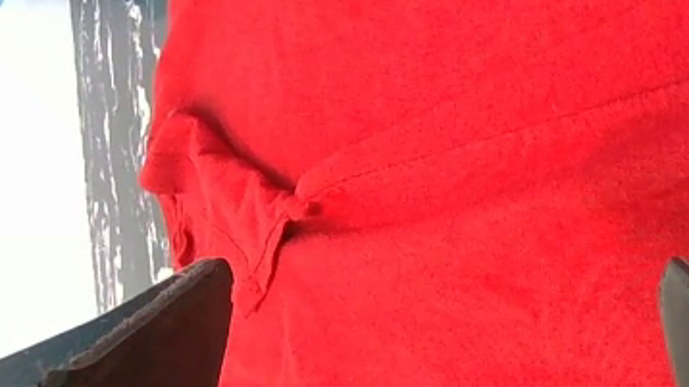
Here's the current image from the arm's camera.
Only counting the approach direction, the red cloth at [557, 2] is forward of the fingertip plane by 11 centimetres.
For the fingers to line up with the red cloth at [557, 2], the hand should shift 4 centimetres to the right.
